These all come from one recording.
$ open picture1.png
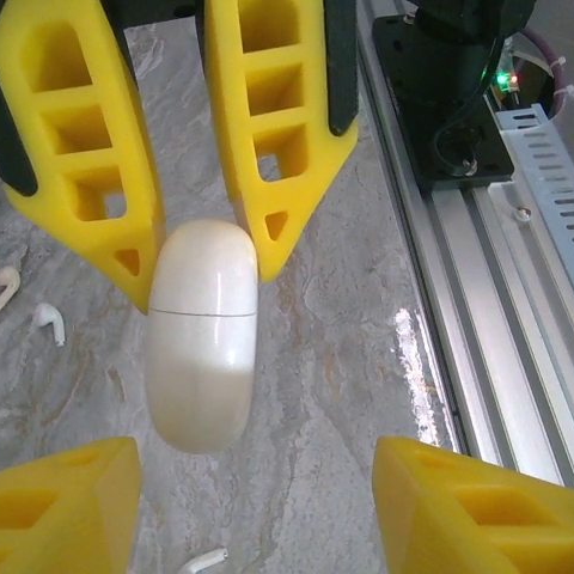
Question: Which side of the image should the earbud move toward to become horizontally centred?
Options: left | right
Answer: right

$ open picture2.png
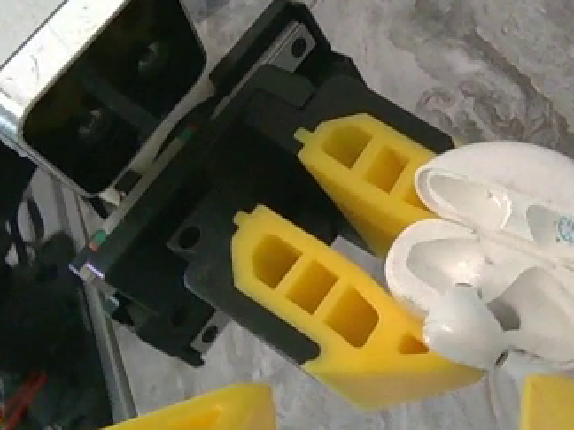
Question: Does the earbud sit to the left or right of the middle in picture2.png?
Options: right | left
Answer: right

